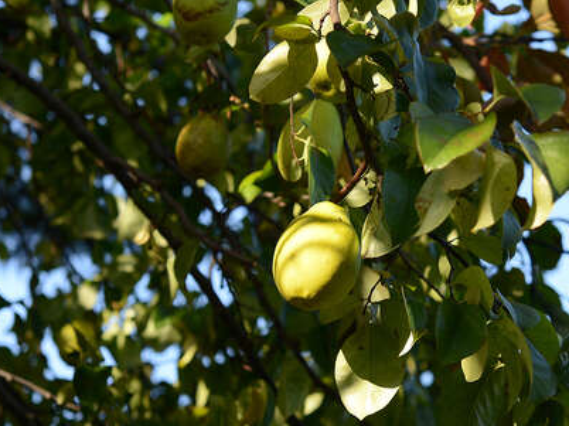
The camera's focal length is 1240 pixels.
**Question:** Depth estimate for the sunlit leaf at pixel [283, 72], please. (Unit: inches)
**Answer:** 45 in

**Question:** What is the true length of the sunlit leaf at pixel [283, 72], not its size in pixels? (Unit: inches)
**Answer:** 3 in

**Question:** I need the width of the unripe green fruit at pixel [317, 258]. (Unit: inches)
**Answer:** 4 in

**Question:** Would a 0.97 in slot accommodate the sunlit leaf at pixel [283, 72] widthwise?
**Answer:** No

